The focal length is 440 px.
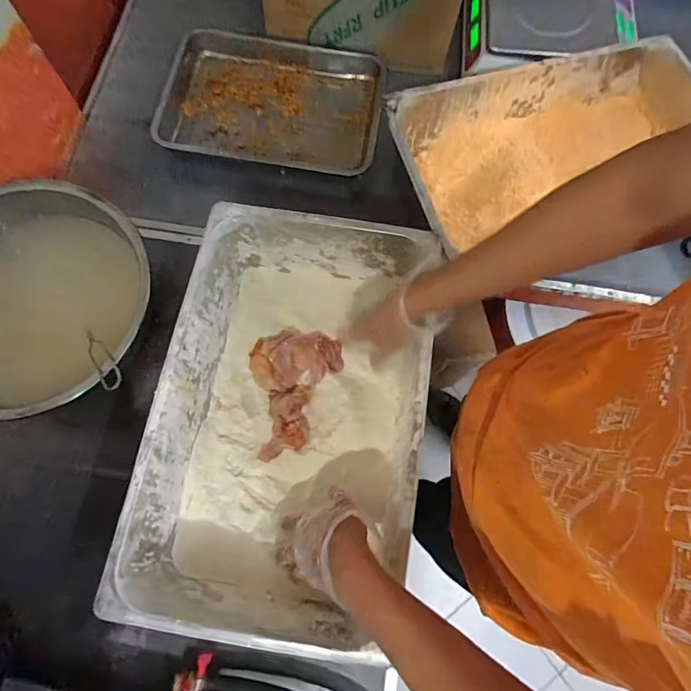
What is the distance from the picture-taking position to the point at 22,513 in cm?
61.8

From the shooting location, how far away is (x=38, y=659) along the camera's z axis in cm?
52.8

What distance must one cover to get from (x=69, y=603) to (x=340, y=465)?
15.87 inches

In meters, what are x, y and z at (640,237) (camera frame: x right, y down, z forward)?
(0.254, -0.093, 0.378)

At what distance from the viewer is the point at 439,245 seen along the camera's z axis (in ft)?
1.988

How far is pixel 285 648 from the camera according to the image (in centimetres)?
46.5

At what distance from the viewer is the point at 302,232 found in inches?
25.27

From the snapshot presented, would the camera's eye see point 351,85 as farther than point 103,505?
Yes

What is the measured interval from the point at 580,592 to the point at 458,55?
37.96 inches

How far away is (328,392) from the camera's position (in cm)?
67.1

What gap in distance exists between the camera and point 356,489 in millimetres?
622

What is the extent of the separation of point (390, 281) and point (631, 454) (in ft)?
1.509

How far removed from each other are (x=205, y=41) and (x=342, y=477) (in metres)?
0.891

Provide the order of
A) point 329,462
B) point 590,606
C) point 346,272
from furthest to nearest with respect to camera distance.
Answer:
point 346,272 → point 329,462 → point 590,606

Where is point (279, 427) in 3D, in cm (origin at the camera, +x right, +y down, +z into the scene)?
(-9.5, 11.8, 63.3)

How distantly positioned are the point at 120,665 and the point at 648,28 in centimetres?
153.7

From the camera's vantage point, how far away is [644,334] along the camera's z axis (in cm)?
35.7

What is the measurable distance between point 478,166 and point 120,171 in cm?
68.0

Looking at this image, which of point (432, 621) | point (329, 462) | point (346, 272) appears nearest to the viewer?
point (432, 621)

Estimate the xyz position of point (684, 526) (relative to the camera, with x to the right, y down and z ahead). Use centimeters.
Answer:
(18.3, 9.7, 23.7)

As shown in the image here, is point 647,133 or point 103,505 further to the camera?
point 647,133

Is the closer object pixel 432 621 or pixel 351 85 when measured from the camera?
pixel 432 621

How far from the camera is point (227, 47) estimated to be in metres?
0.890
